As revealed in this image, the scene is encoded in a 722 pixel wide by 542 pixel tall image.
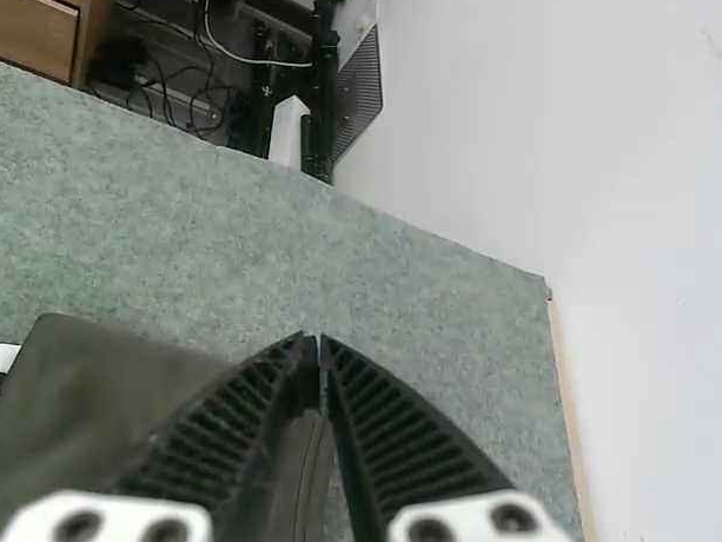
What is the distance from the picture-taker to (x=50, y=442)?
257 millimetres

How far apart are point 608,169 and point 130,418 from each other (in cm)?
51.3

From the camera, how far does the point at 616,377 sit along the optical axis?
507 mm

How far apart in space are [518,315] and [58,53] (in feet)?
3.557

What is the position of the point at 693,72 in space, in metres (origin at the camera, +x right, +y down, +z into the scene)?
(0.312, -0.186, 0.507)

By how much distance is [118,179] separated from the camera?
0.381m

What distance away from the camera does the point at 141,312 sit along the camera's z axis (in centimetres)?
35.1

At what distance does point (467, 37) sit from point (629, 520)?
0.732 meters

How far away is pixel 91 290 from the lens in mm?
340

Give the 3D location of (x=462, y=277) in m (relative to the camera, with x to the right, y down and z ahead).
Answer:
(0.096, 0.006, 0.513)

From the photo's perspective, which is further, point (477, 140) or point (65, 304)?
point (477, 140)

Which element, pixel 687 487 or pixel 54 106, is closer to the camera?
pixel 54 106

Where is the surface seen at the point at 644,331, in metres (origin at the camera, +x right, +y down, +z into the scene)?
(0.256, 0.055, 0.492)

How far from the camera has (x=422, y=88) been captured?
3.212ft

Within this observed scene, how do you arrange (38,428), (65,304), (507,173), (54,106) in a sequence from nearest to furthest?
(38,428) → (65,304) → (54,106) → (507,173)

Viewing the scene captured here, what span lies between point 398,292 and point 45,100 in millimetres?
307

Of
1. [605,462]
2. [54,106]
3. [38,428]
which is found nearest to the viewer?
[38,428]

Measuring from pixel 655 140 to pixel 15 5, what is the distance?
1.089 meters

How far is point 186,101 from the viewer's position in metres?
1.355

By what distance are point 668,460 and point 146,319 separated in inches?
16.67

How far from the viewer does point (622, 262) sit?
0.530 m

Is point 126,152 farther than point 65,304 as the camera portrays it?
Yes

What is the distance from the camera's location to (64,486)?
0.249 m
